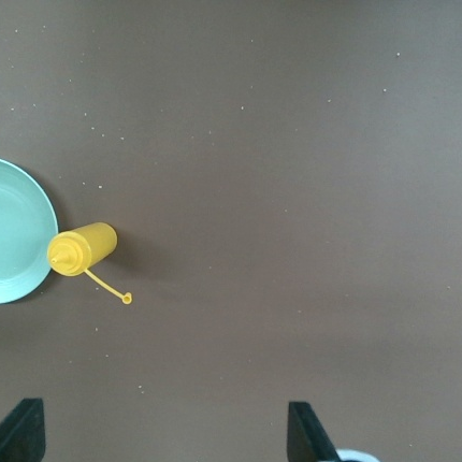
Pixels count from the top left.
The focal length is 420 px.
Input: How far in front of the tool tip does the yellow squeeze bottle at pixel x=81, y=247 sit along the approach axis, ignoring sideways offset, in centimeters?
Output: 27.2 centimeters
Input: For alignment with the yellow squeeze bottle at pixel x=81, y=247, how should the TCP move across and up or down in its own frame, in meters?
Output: 0.106 meters to the left / 0.041 meters up
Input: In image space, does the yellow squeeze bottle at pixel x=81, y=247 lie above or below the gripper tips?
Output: above
